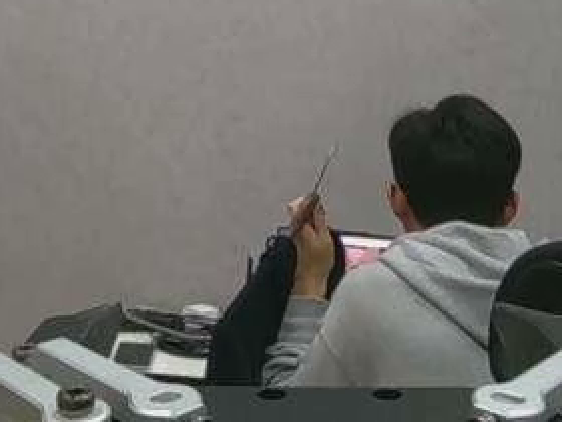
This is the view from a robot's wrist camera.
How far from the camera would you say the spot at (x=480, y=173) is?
about 110 cm
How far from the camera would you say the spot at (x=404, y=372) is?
about 96 cm
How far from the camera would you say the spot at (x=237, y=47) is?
about 196 cm
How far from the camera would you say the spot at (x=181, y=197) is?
about 199 cm
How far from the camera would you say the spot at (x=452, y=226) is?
about 105 cm
